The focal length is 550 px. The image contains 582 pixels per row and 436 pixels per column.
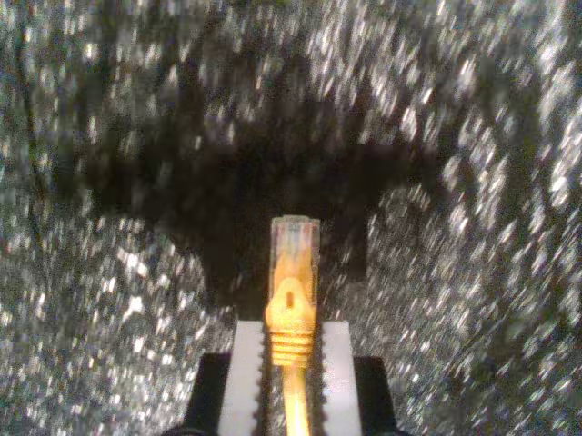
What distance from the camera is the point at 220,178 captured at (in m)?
0.134

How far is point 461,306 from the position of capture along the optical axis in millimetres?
161

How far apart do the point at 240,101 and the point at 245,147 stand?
0.037 ft

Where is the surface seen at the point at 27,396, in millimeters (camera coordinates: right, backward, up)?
(-73, -151, -49)

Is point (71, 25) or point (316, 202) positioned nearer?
point (71, 25)

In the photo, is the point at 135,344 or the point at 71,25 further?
the point at 135,344

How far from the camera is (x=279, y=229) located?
0.139m

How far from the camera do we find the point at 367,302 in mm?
156

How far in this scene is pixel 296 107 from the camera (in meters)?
0.130

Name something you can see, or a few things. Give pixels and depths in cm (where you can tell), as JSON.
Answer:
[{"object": "clear plug", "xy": [296, 240]}, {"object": "sparkling black bubble-wrap mat", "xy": [110, 301], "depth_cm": 14.3}, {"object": "cable", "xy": [291, 364]}]

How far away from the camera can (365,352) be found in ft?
0.534

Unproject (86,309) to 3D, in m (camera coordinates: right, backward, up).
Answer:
(-0.054, -0.143, -0.024)

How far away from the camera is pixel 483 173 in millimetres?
144

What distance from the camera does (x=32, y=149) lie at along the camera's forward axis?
12.5 centimetres

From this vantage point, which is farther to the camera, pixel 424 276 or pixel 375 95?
pixel 424 276

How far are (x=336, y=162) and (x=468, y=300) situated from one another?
0.194ft

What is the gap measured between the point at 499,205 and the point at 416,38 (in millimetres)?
51
